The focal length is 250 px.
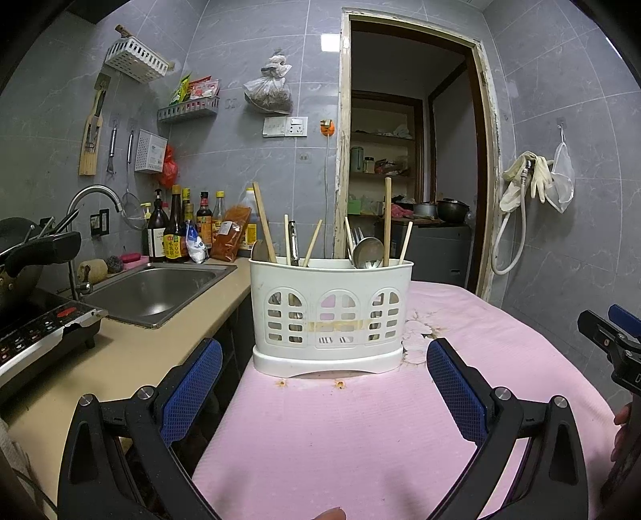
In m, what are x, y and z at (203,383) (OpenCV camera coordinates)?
(-0.049, 0.047, 0.086)

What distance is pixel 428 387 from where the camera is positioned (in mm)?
235

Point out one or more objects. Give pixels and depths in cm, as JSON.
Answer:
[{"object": "pink tablecloth", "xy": [361, 432], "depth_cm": 17.9}, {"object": "white utensil holder", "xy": [331, 316], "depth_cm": 24.7}]

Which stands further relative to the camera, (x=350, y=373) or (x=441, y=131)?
(x=441, y=131)

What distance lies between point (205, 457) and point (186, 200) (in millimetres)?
933

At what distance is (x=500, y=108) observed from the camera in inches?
29.64

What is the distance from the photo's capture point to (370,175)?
2.089 metres

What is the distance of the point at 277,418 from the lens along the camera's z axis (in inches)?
7.68

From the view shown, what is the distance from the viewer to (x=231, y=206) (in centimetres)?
90.2

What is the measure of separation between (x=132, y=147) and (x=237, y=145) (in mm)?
428

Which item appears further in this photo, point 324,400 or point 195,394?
point 324,400

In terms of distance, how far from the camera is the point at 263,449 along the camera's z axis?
0.157 metres

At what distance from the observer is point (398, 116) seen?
78.12 inches

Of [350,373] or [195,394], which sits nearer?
[195,394]

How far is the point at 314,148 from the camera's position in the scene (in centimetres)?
85.4

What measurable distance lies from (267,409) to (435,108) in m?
2.367

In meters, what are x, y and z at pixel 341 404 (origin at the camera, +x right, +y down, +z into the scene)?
(0.019, 0.133, 0.219)

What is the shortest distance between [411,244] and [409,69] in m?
1.753
